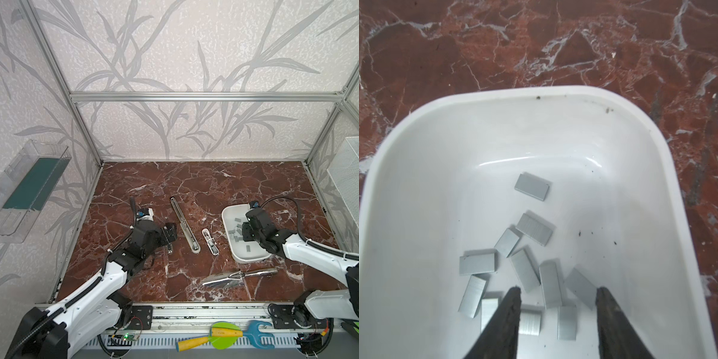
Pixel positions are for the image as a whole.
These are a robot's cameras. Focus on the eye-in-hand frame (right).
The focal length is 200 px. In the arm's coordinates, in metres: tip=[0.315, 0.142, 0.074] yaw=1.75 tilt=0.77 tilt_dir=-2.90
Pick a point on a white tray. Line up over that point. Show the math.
White tray: pixel (524, 92)
Where the gripper would land: (558, 278)
Error right in the picture ~ -0.017 m
Error up in the picture ~ 0.103 m
Picture right, in the arm's axes = (cos(yaw), sin(yaw)) = (cos(1.75), sin(1.75)) = (-0.178, 0.984)
Picture up, in the arm's axes = (-sin(yaw), cos(yaw)) = (-0.984, -0.178)
Move = error right * picture right + error up * picture up = -0.017 * (-0.178, 0.984) + 0.103 * (-0.984, -0.178) = (-0.098, -0.035) m
Target = tip + move = (0.315, 0.142) + (-0.098, -0.035) = (0.217, 0.107) m
Length of the move = sqrt((-0.098)**2 + (-0.035)**2) = 0.104 m
Lined up before moving (within 0.02 m)? 0.104 >= 0.02, so no
